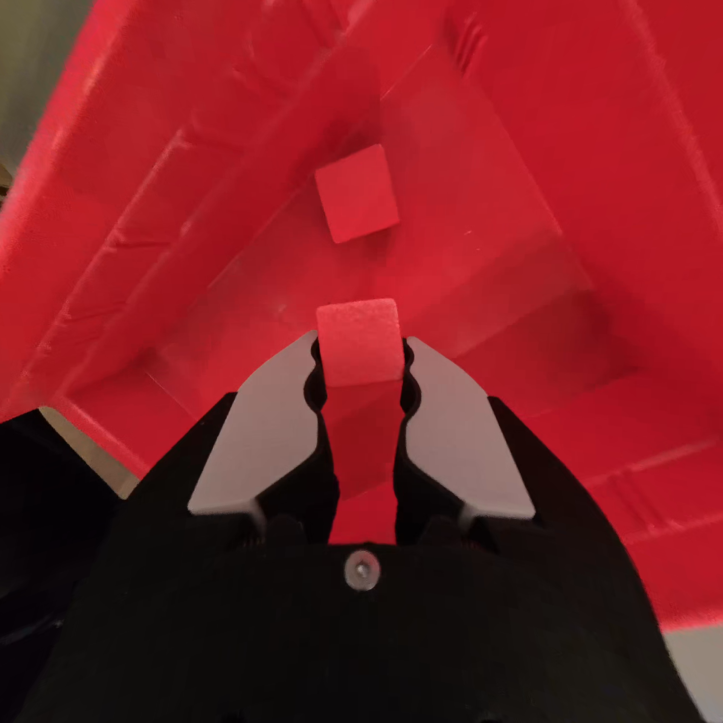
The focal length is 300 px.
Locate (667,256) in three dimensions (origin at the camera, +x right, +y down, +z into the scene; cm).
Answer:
(9.5, -3.3, 9.4)

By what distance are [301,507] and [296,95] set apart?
0.125 meters

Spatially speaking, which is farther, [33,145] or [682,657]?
[682,657]

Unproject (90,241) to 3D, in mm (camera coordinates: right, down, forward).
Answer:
(-87, -39, 98)

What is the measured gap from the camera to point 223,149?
0.099m

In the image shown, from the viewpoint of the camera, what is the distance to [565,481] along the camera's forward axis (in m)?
0.069

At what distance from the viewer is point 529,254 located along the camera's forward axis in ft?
0.487

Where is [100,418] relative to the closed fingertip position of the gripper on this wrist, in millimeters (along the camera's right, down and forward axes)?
(-164, 46, 47)

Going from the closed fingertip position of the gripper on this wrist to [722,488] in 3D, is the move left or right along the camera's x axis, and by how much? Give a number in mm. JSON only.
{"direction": "right", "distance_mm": 129}

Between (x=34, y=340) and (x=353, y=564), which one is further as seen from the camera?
(x=34, y=340)

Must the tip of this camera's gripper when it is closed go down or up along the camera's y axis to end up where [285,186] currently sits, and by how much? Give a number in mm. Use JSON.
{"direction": "up", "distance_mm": 73}

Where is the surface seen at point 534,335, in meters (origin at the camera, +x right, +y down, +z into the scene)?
(0.094, -0.014, 0.164)

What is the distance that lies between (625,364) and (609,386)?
0.014 meters

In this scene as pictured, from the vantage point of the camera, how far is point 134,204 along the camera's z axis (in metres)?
0.096

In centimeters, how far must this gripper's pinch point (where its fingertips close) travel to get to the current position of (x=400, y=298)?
4.2

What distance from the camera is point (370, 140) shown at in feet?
0.462

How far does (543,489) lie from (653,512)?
9.2cm

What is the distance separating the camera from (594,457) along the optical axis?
0.144 metres

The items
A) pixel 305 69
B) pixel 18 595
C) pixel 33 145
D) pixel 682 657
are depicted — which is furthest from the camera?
pixel 682 657

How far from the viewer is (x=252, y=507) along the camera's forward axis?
0.062 metres

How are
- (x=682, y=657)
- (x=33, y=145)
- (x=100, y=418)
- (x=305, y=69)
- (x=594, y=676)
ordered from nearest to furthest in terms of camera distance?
1. (x=594, y=676)
2. (x=33, y=145)
3. (x=305, y=69)
4. (x=100, y=418)
5. (x=682, y=657)

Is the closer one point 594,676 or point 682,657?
point 594,676

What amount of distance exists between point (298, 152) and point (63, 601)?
402mm

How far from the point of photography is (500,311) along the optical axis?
162mm

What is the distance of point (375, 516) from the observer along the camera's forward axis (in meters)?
0.207

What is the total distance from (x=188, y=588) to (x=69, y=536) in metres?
0.340

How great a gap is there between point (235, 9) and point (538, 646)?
0.131 m
